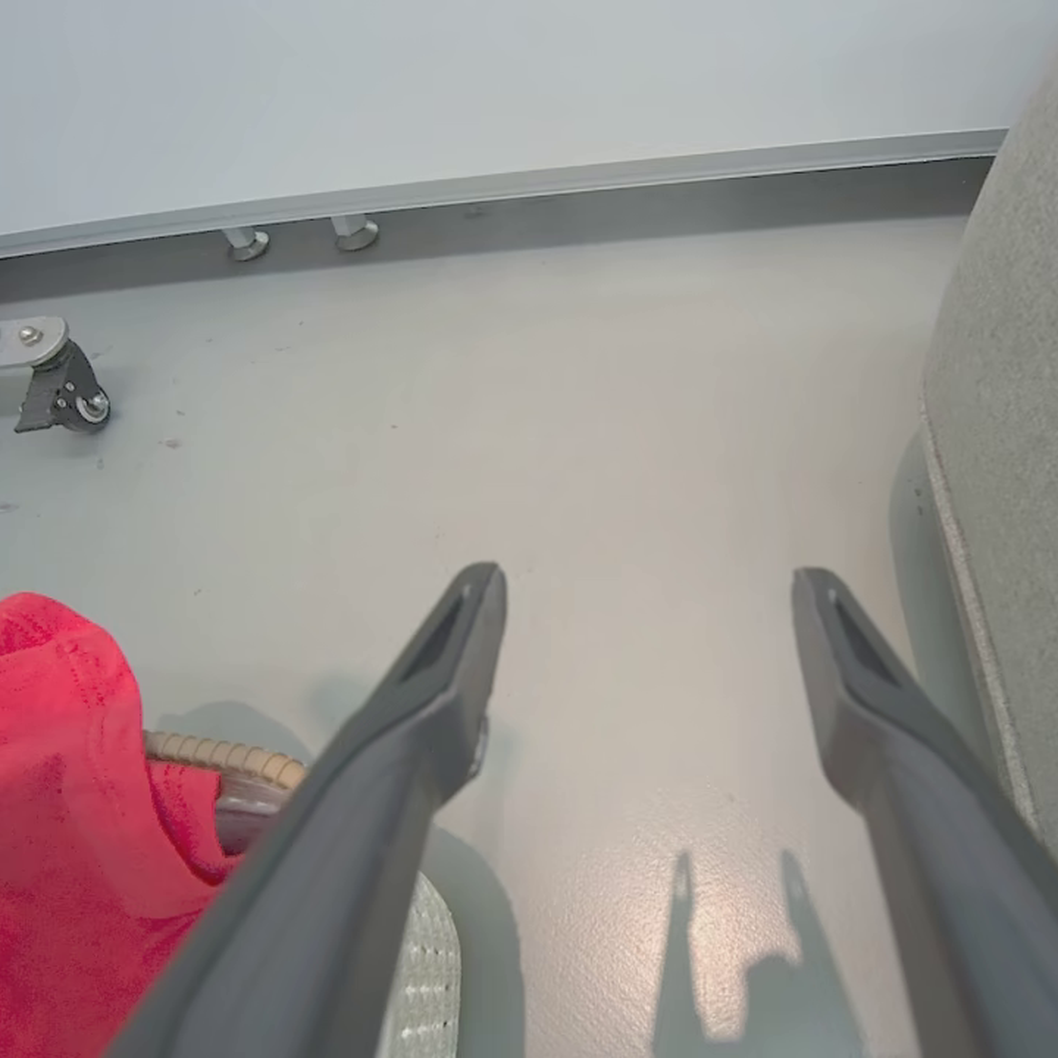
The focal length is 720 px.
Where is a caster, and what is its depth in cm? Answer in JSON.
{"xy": [69, 401], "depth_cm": 51.7}
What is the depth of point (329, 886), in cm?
6.3
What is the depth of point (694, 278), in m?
0.56
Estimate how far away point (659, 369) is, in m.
0.51
